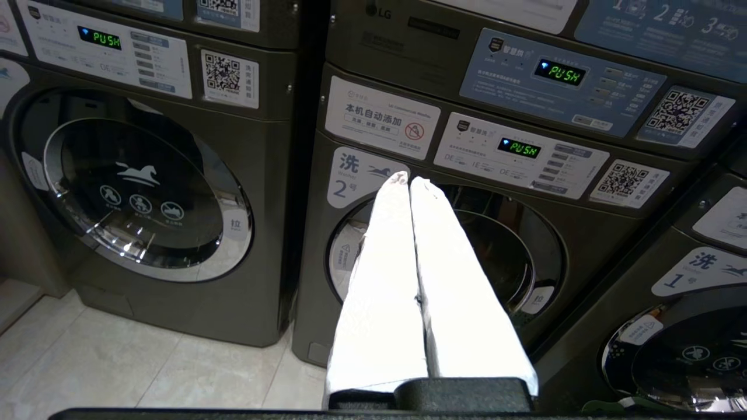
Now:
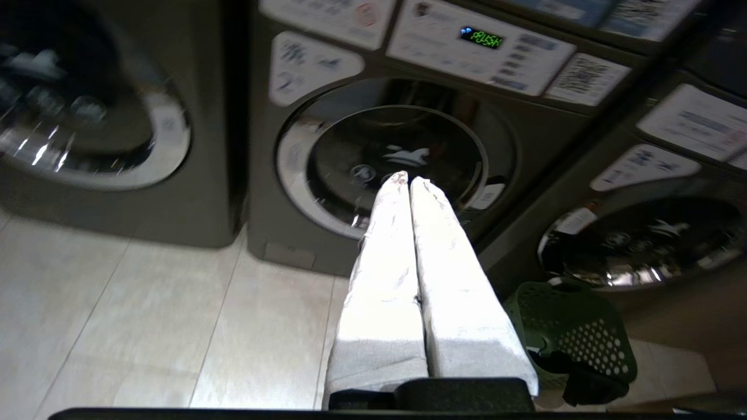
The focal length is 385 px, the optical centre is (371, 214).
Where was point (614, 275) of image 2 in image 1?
[701, 400]
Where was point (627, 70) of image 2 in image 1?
[666, 174]
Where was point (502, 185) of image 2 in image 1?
[552, 288]
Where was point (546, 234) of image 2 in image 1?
[608, 345]
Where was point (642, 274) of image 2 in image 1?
[739, 402]
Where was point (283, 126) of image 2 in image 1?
[336, 227]
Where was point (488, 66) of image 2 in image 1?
[527, 172]
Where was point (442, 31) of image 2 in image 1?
[482, 143]
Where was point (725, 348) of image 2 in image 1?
out of view
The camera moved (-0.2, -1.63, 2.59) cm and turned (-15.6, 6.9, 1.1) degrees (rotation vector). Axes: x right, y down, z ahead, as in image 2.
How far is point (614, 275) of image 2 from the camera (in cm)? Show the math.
In image 1: (701, 400)
Lens distortion: small
With the camera's turn undone = (701, 400) rotated by (15.6, -6.9, -1.1) degrees = (608, 269)
Parallax in x = 608 − 614 = -6 px, too small to triangulate
Estimated depth ≈ 113.3 cm
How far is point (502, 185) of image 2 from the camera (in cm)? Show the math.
In image 1: (552, 288)
Lens distortion: small
With the camera's turn undone = (552, 288) rotated by (15.6, -6.9, -1.1) degrees = (496, 178)
Parallax in y = 178 − 185 = -7 px, too small to triangulate
Estimated depth ≈ 91.7 cm
